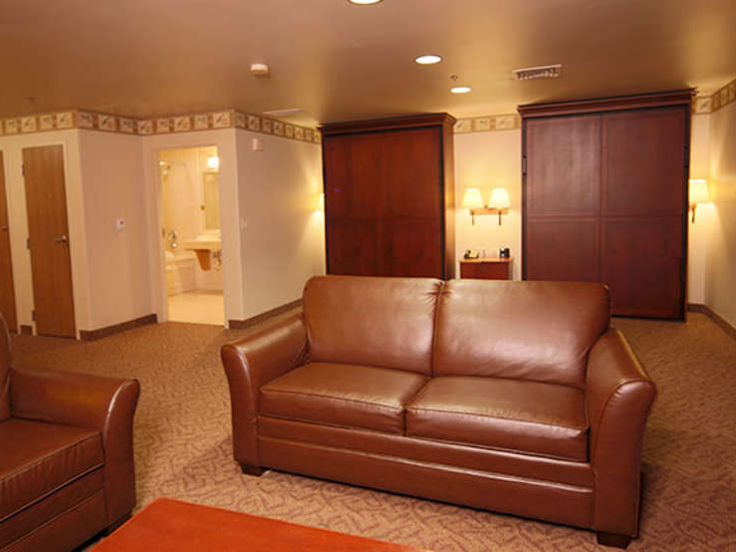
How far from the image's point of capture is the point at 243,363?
2644 mm

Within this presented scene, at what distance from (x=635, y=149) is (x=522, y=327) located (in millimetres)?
3921

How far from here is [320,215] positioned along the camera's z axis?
790 centimetres

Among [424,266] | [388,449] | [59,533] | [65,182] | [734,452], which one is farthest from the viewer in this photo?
[424,266]

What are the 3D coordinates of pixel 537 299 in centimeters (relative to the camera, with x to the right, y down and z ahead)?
(85, 12, 285)

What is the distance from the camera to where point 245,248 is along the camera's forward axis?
20.2 feet

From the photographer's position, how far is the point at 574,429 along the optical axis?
2.13 meters

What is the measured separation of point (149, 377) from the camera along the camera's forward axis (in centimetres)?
444

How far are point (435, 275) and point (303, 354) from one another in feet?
12.3

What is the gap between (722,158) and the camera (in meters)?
5.67

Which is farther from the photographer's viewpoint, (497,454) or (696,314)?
(696,314)

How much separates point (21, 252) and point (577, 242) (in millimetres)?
6022

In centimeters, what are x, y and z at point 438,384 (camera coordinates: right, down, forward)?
(32, 50, 263)

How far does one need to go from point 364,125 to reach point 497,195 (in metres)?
1.76

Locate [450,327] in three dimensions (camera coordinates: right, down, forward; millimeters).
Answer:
(421, 264, 2916)

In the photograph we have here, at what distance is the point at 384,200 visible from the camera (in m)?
6.79

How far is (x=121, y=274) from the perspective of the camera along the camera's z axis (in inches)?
242

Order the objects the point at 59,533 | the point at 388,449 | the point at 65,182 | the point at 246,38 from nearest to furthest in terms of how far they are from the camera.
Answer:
the point at 59,533, the point at 388,449, the point at 246,38, the point at 65,182

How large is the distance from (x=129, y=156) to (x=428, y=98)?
325 cm

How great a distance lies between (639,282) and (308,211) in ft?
13.3

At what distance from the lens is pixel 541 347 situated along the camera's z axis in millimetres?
2731
